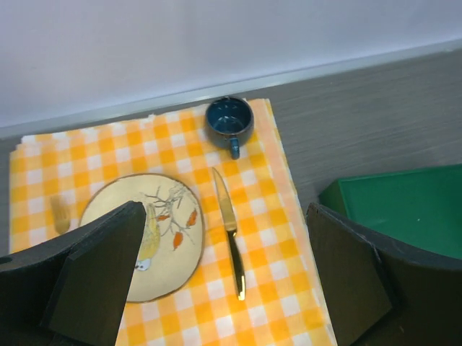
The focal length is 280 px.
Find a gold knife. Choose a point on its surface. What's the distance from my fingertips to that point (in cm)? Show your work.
Where the fingertips would meet: at (225, 209), depth ≈ 14.9 cm
Gold knife: at (228, 216), depth ≈ 46.3 cm
Forward = object depth − fingertip depth = 46.3 − 14.9 = 31.4 cm
Right of the fingertips ≈ -0.2 cm
Down from the fingertips ≈ 5.0 cm
Total distance = √(forward² + right² + down²) = √(31.4² + (-0.2)² + 5.0²) = 31.8 cm
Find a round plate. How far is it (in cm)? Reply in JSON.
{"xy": [172, 243], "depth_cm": 44.1}
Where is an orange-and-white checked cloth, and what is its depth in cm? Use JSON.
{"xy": [71, 163], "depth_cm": 49.1}
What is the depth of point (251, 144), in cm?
50.8
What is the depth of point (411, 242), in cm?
36.9
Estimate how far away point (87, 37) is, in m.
0.405
